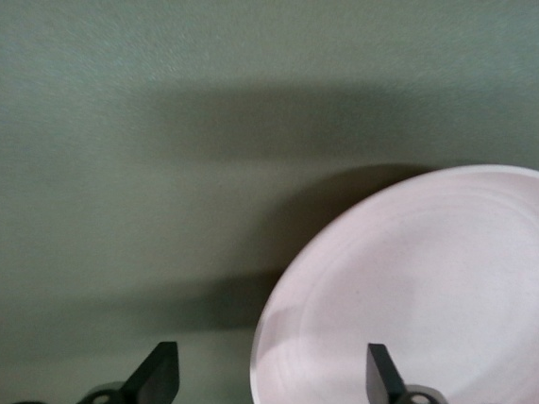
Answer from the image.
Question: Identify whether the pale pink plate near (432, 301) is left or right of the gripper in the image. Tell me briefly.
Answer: Right, judging by the image.

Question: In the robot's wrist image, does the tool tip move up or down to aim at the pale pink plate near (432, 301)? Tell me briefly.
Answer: Move up in the image.

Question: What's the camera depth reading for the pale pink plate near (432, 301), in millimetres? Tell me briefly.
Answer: 196 mm or so.

